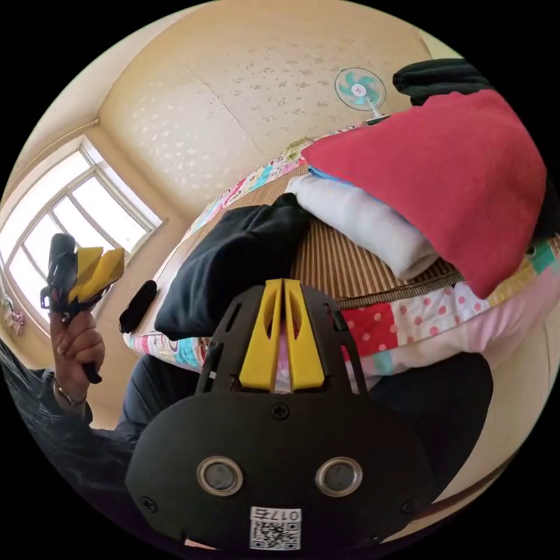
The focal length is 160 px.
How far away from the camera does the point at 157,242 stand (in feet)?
4.971

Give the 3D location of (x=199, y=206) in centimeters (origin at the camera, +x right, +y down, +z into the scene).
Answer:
(-99.0, -96.8, 174.9)

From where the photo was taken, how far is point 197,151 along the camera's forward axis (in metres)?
1.227

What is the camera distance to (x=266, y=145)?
117.7cm

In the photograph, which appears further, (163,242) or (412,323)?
(163,242)

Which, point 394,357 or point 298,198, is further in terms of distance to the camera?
point 298,198

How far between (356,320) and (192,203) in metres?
2.216

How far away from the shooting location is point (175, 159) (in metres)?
1.269

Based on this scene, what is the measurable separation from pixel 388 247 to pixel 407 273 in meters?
0.032

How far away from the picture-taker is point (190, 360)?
0.296 meters

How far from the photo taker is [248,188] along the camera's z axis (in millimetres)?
992

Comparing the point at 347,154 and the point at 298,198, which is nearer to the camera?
the point at 347,154

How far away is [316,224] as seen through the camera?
29.1 centimetres

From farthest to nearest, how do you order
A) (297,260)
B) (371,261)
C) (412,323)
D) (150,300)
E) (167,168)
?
(167,168)
(150,300)
(297,260)
(371,261)
(412,323)

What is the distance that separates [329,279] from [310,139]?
1346 millimetres

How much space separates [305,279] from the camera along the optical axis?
0.216m

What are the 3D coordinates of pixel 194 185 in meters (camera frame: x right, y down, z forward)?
(-0.975, -1.143, 1.532)

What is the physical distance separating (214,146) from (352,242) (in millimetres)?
1783

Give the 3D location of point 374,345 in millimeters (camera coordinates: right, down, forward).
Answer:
(94, 60, 137)

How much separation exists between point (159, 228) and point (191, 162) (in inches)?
32.91

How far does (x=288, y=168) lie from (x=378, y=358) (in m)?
1.045

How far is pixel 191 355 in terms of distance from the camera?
0.289 meters

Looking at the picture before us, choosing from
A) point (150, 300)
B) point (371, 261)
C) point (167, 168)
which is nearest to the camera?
point (371, 261)
